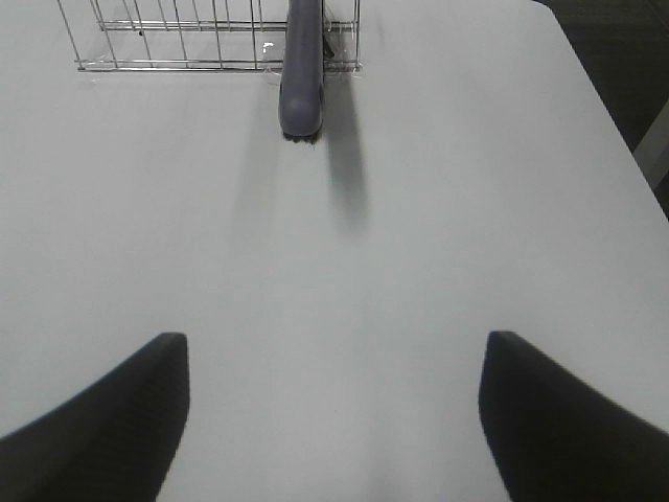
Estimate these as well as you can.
Question: Tell me the distance between the camera and the surface at (592, 443). Use m. No need to be exact. Answer in JSON.
Answer: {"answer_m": 0.08}

Question: Is the surface at (547, 471) or is the surface at (110, 183) the farther one from the camera? Answer in JSON.
Answer: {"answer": "surface at (110, 183)"}

Question: Depth of the surface at (95, 419) from the viewer in m? No need to be exact. Answer in JSON.
Answer: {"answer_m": 0.08}

Question: Does the surface at (222, 108) sit beyond the 0.3 metres mark from the camera? Answer in JSON.
Answer: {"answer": true}

Question: Depth of the surface at (369, 240) from the viewer in m? No need to be exact. Answer in JSON.
Answer: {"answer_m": 0.41}

Question: Please report the distance between the lens and the surface at (414, 81). Use m. No need to be exact. Answer in JSON.
Answer: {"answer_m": 0.55}

Question: What distance separates the surface at (222, 108) from the surface at (547, 471) in m? No need to be exact. Answer in JSON.
Answer: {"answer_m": 0.48}

